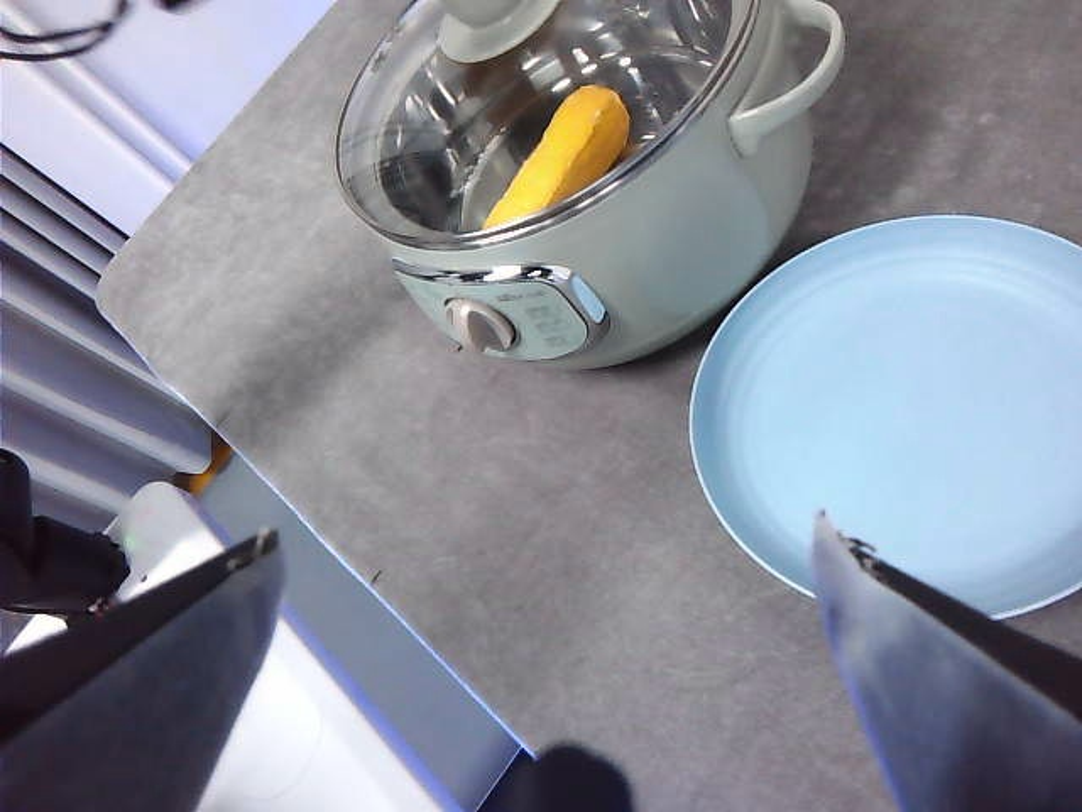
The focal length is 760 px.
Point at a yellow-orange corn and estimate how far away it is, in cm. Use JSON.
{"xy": [567, 151], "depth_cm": 42.7}
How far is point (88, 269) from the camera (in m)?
1.373
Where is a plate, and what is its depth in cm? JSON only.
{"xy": [913, 408], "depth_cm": 35.7}
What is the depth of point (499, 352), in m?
0.416
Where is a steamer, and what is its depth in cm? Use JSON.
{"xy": [643, 237], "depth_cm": 34.9}
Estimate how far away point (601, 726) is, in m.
0.358
